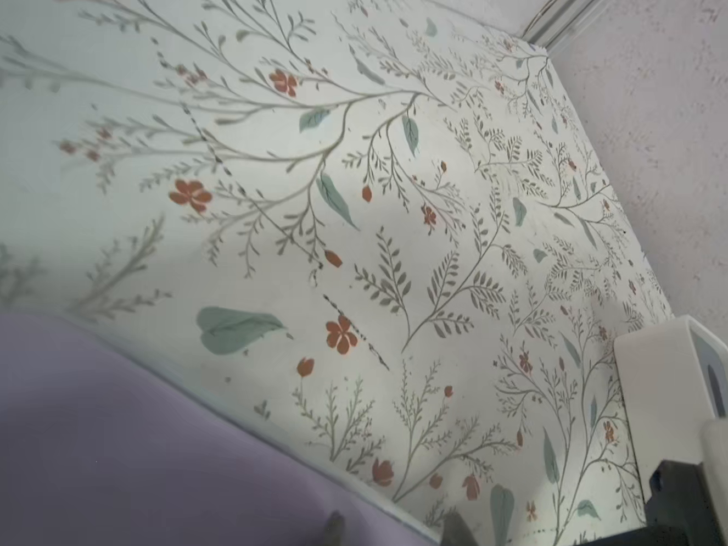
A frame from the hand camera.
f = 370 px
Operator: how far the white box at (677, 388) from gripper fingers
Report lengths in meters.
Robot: The white box at (677, 388) sits 0.289 m from the gripper's fingertips.
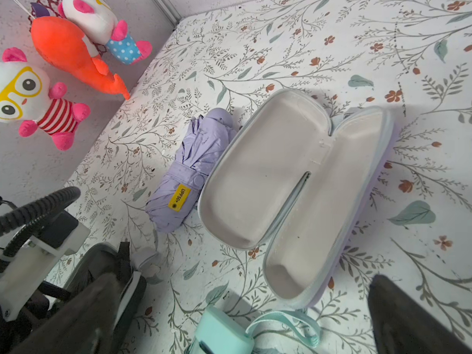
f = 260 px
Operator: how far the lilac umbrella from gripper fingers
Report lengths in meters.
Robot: The lilac umbrella sits 0.255 m from the gripper's fingertips.
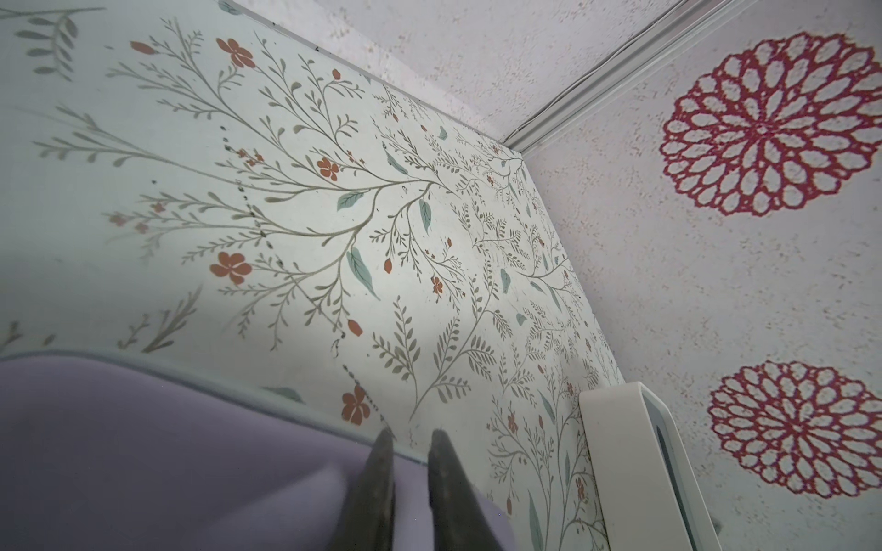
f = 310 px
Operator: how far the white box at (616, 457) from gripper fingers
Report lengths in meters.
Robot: The white box sits 0.285 m from the gripper's fingertips.
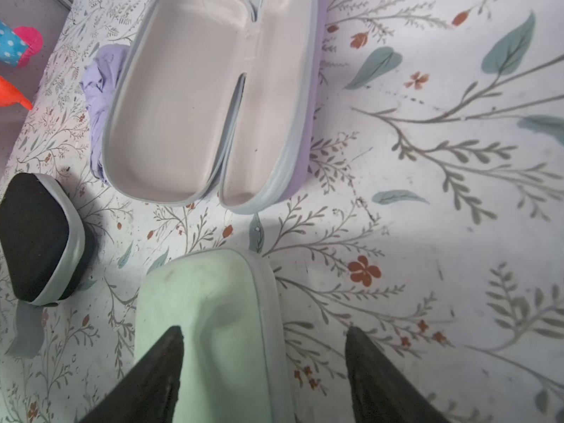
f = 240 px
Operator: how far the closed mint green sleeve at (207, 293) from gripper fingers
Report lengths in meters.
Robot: The closed mint green sleeve at (207, 293) sits 0.034 m from the gripper's fingertips.
